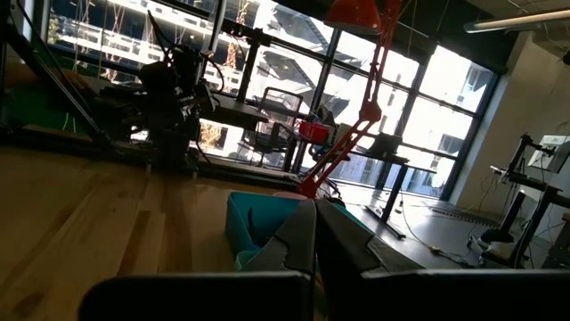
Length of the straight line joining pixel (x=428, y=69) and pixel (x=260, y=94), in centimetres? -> It's about 259.1 centimetres.
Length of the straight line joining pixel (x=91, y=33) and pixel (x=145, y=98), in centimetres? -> It's about 325.2 centimetres.
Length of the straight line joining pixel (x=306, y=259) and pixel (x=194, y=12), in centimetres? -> It's about 373.8 centimetres.
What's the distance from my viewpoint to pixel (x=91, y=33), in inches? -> Roughly 116.7 inches.
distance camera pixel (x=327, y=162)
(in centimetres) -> Looks like 67.3 centimetres.
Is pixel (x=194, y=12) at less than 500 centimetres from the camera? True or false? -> true
